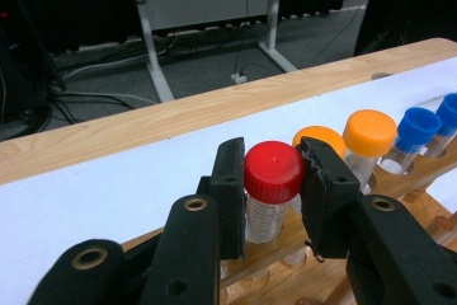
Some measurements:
Q1. For my lab report, what is the width of the red cap in millimetres?
A1. 18 mm

Q2. The plastic tube seen at (420, 123) — depth in millimetres?
A2. 131 mm

